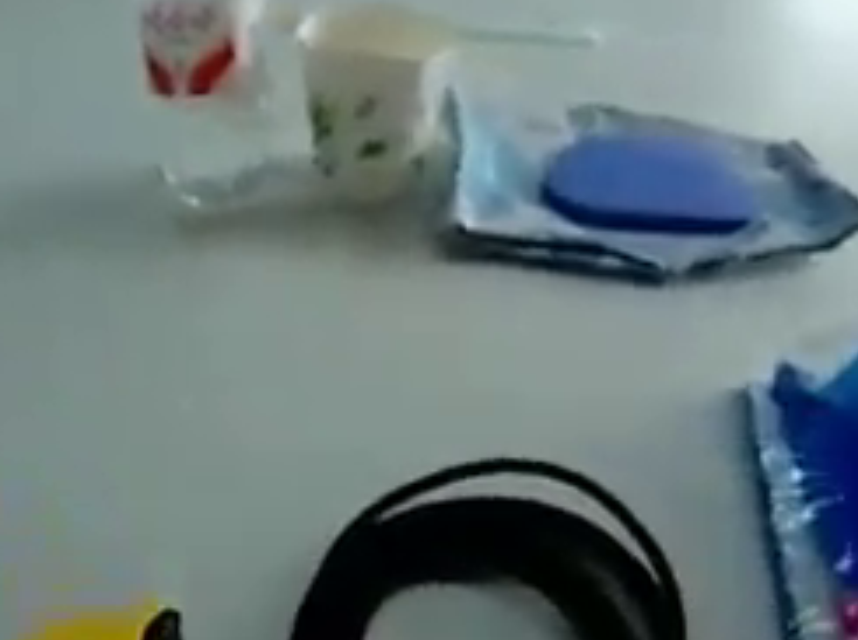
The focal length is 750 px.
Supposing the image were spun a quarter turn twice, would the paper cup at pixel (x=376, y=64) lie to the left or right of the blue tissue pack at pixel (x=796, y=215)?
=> right
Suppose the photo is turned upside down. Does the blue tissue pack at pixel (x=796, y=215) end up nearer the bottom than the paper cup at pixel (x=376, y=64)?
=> no
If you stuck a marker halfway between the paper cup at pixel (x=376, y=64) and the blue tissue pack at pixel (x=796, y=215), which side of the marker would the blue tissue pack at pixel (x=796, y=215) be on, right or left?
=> right
